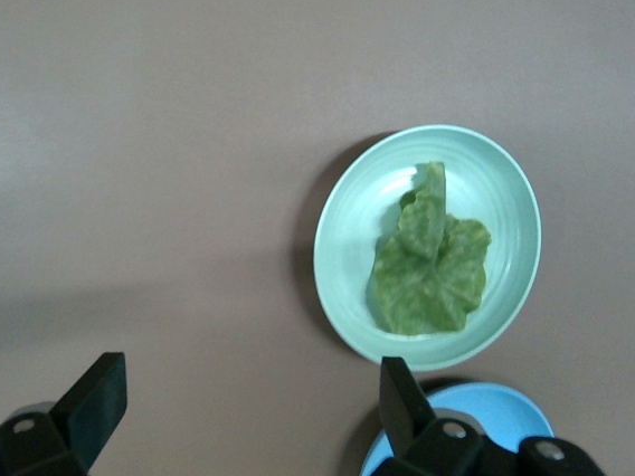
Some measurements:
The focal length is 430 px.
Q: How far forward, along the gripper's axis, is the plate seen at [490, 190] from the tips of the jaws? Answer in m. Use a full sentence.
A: Looking down the gripper's axis, the fingertips are behind the plate seen at [490, 190] by 0.199 m.
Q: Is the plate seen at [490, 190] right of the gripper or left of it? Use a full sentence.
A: The plate seen at [490, 190] lies to the gripper's right.
